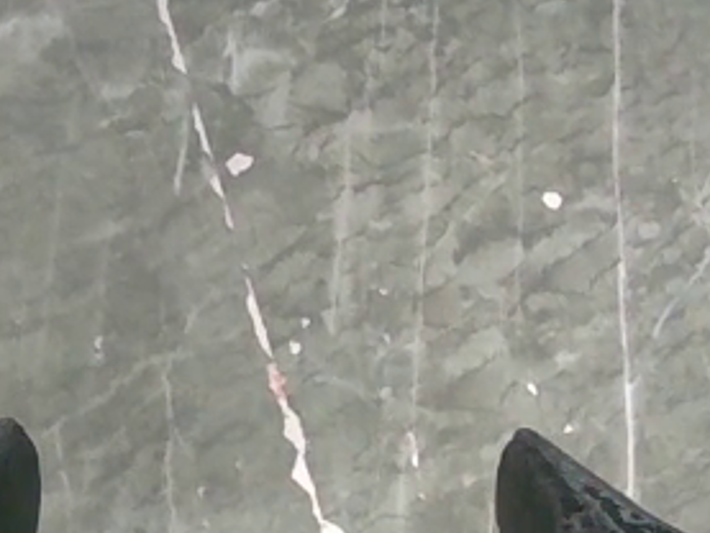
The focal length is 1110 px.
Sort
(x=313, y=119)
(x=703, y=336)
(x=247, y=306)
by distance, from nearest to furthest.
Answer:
(x=247, y=306) < (x=313, y=119) < (x=703, y=336)

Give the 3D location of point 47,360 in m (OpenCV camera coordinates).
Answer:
(-0.085, 0.026, 0.303)

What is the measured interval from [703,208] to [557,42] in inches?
3.20

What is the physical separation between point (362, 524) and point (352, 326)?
2.37 inches

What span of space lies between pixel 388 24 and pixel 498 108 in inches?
1.89

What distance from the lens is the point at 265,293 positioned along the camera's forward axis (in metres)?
0.335

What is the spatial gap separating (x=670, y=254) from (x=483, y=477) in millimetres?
115

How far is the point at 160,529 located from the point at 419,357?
9.8cm

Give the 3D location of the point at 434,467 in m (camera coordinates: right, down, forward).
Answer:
(0.024, 0.062, 0.338)

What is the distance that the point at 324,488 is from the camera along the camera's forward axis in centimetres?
32.3

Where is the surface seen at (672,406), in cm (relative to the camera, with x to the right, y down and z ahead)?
(10.8, 4.8, 38.0)

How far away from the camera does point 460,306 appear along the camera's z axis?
1.180ft

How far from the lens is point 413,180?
0.368m

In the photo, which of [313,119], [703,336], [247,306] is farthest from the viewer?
[703,336]

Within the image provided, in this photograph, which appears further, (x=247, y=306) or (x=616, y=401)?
(x=616, y=401)

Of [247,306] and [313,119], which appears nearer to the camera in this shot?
[247,306]

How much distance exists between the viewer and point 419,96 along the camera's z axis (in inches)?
14.92

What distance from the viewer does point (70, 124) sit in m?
0.328

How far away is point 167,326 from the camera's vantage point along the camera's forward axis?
12.60 inches

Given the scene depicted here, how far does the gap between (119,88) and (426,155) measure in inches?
4.07

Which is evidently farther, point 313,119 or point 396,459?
point 313,119

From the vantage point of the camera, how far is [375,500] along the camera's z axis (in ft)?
1.074

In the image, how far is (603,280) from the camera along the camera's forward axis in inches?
15.13
